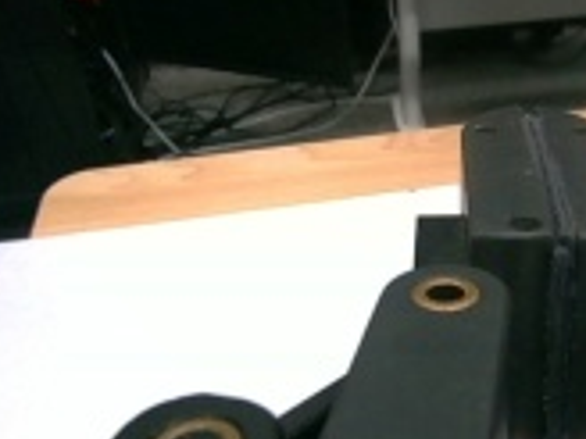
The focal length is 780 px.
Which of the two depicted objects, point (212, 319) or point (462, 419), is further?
point (212, 319)

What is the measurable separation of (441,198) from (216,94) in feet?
5.941

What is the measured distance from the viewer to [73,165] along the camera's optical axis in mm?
1513

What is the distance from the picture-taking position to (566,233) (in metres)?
0.081

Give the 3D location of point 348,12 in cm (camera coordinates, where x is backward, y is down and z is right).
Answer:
(-192.3, -51.1, 14.1)

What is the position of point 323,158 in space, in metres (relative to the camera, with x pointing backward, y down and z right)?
(-0.492, -0.038, 0.021)

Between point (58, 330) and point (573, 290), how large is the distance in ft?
0.999

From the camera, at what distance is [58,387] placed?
12.80 inches

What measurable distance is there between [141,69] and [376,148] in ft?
5.680

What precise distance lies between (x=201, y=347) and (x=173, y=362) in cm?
1.2

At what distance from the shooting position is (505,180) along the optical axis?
0.095 m

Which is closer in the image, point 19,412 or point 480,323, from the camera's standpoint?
point 480,323

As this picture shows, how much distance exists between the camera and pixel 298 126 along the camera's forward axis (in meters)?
1.962

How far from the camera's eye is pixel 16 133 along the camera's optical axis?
4.707 ft

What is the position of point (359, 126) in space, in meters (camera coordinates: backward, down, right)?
(-1.929, -0.230, 0.168)

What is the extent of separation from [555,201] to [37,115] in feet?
4.720

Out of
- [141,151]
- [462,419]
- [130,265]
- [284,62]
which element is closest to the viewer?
[462,419]

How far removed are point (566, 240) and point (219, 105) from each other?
2058 mm

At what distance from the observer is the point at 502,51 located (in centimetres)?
221.1

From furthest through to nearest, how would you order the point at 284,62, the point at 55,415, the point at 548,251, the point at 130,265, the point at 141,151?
the point at 284,62 > the point at 141,151 > the point at 130,265 > the point at 55,415 > the point at 548,251

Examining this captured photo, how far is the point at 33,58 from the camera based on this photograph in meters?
1.404

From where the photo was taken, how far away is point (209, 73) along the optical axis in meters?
2.280
